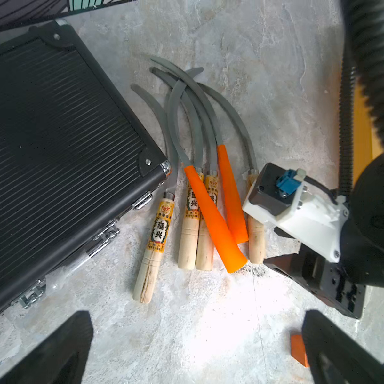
Aiming the tool tip at the black case at (x=10, y=160) without moving forward requires 0.18 m left and 0.02 m up.
The gripper's remaining advance to be level with the black case at (x=10, y=160) is 0.14 m.
